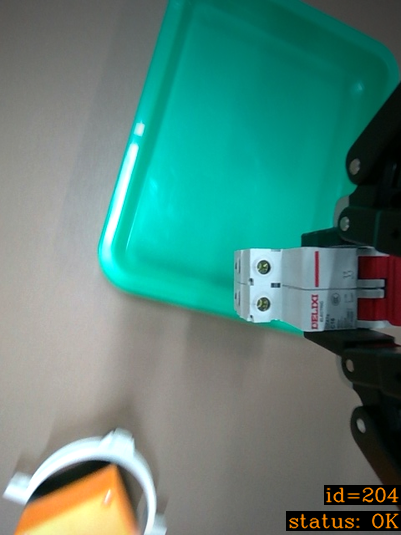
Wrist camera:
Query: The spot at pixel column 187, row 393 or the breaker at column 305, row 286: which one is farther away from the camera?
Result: the spot at pixel column 187, row 393
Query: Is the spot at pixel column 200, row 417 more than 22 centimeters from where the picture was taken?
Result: yep
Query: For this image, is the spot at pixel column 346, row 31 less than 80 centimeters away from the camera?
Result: yep
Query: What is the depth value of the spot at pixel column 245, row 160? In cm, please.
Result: 34.4 centimeters
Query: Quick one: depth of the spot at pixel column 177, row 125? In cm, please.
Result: 32.7 centimeters
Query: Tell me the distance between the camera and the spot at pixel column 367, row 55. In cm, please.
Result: 35.1 centimeters
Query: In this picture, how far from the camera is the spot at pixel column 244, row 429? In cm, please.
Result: 34.7 centimeters
